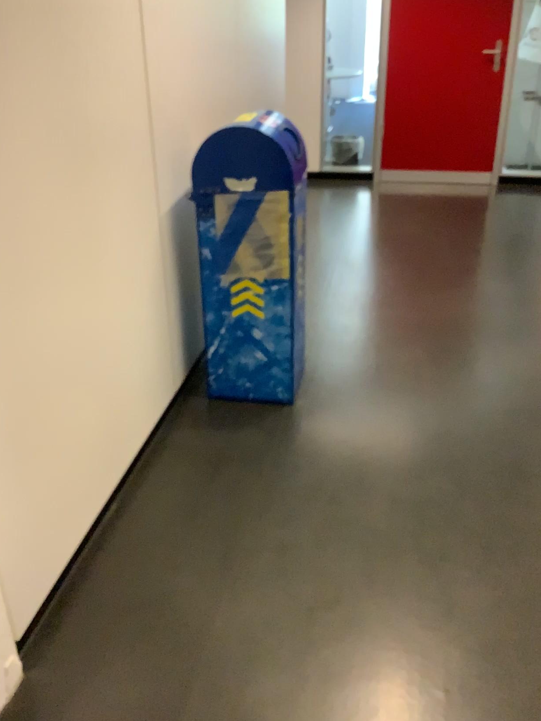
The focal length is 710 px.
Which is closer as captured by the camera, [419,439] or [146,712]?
[146,712]

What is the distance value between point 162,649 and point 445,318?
2.35 metres

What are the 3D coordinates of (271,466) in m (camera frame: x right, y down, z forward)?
(0.00, 0.37, 2.52)

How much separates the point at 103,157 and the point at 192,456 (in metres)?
1.11

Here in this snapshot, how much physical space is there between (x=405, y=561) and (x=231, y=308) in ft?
3.81

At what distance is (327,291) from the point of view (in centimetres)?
395

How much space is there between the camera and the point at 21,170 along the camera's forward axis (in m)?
1.56

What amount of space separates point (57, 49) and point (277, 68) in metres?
2.83

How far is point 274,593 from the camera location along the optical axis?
6.48 feet

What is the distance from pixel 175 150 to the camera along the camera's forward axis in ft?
8.54

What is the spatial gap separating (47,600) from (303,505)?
33.2 inches

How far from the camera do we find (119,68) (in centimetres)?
205

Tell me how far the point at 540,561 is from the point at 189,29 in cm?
217

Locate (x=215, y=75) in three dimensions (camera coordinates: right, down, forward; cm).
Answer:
(-23, -119, 295)

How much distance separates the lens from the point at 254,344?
9.15 feet

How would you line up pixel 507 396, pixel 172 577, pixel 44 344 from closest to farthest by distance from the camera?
pixel 44 344 < pixel 172 577 < pixel 507 396

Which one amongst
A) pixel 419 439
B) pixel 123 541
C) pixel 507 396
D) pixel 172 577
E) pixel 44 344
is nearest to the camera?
pixel 44 344

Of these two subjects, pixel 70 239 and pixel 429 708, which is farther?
pixel 70 239

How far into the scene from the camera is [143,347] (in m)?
2.41

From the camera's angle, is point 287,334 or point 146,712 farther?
point 287,334

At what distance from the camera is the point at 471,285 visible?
401cm

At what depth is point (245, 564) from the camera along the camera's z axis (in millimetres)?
2077

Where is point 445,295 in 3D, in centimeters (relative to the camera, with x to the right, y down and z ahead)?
(96, -36, 389)
